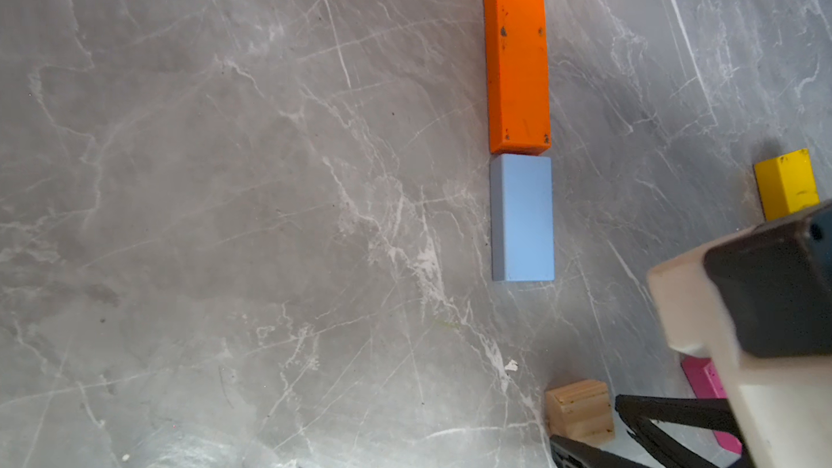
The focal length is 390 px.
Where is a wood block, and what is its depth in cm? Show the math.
Position in the image: (576, 404)
Endpoints: (547, 418), (612, 410)
Apparent size = √((612 − 547)² + (418 − 410)²) = 65 px
Real size ≈ 3.4 cm
Distance from the camera = focal length × real size / apparent size = 390 × 3.4 / 65 = 20.4 cm
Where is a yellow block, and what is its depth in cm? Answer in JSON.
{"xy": [783, 176], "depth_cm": 24.6}
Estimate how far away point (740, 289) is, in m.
0.10
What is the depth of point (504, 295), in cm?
20.8
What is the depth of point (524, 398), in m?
0.21
